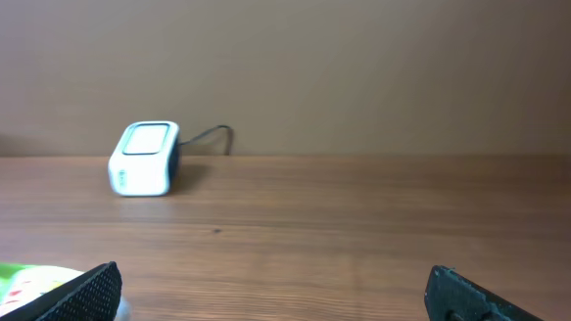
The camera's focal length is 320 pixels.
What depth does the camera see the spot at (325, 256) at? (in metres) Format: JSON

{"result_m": 0.368}

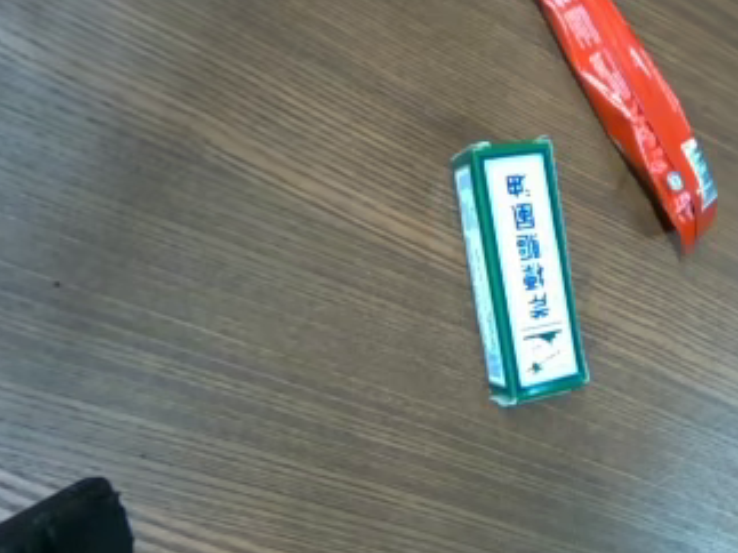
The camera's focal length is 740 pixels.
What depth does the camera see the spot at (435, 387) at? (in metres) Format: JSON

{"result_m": 0.290}

